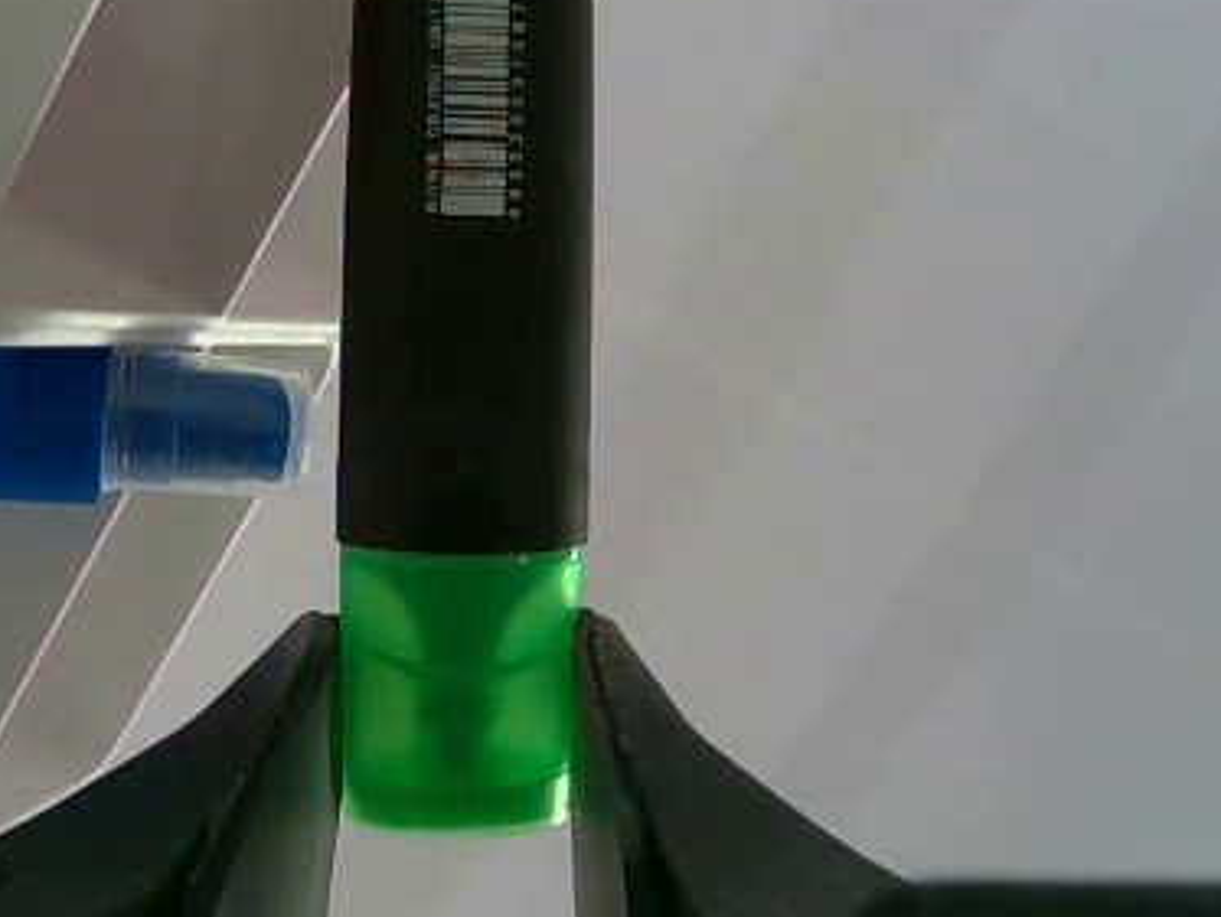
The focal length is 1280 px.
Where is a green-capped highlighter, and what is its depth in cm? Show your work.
Position in the image: (461, 471)
Opposite edges: (344, 330), (589, 335)
Size in pixels = √((589 - 344)² + (335 - 330)²) = 245 px
True size ≈ 2.6 cm
Depth = focal length × true size / size in pixels = 1280 × 2.6 / 245 = 13.6 cm
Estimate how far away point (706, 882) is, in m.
0.073
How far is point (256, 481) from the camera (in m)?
0.165
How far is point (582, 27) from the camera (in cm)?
13.5
